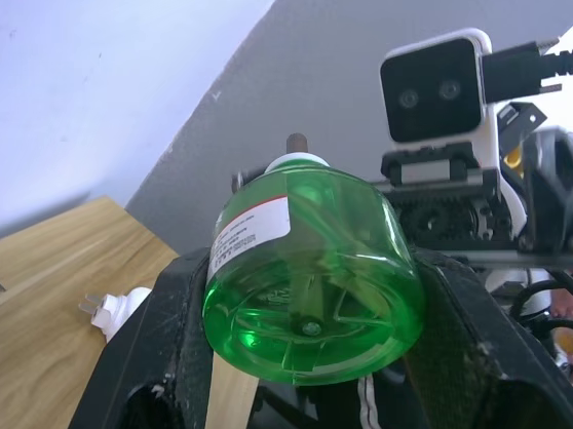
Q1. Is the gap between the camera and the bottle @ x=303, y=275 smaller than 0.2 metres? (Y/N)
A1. Y.

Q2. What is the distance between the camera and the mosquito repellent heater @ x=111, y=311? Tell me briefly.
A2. The mosquito repellent heater @ x=111, y=311 has a depth from the camera of 0.342 metres.

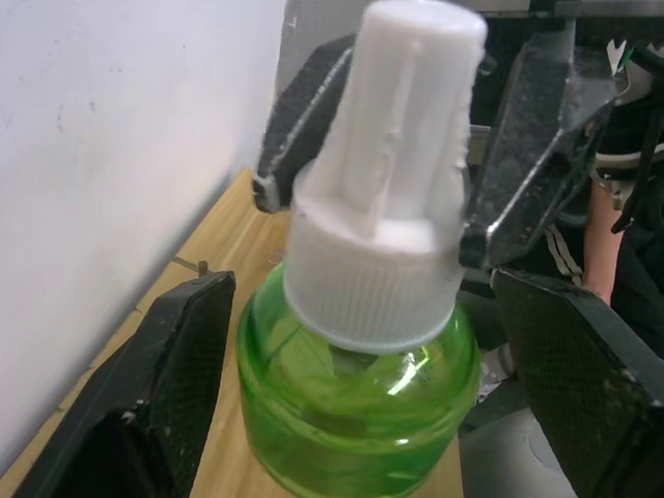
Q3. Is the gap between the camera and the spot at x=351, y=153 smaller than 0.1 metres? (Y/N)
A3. Y.

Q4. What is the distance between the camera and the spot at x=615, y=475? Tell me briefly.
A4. The spot at x=615, y=475 has a depth from the camera of 0.061 metres.

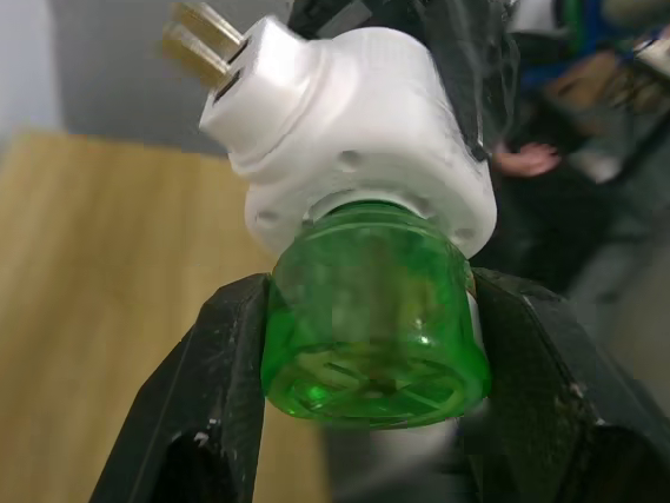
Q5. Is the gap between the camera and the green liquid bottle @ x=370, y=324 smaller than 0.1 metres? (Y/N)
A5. Y.

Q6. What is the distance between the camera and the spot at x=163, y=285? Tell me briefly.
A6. The spot at x=163, y=285 has a depth from the camera of 0.383 metres.

